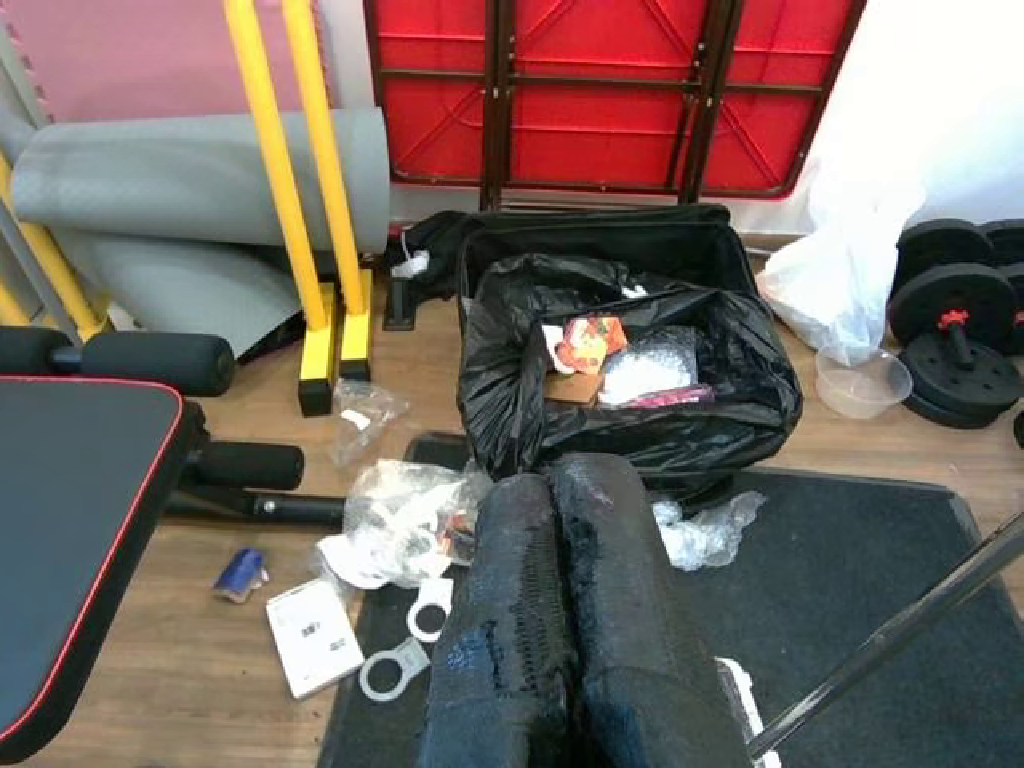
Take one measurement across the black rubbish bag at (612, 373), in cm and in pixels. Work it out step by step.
Actual size: about 50.1 cm
Opposite edges: (462, 360), (799, 390)
Apparent size = sqrt((799 - 462)^2 + (390 - 360)^2) = 338 px
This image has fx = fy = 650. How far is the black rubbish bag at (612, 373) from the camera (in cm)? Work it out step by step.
Distance = focal length * actual size / apparent size = 650 * 50.1 / 338 = 96.3 cm
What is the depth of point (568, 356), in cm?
106.5
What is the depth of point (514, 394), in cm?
91.2
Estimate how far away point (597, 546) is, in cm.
7.4
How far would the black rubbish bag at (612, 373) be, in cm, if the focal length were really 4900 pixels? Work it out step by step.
Distance = focal length * actual size / apparent size = 4900 * 50.1 / 338 = 726.3 cm
